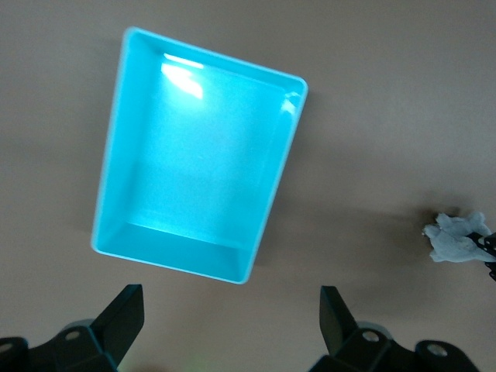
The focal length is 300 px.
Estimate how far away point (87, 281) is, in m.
0.575
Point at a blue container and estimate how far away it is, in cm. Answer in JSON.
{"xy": [271, 186], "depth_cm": 44.8}
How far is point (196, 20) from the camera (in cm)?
46.1
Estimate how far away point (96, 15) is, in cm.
45.1
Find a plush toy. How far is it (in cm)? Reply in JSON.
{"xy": [457, 236], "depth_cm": 53.5}
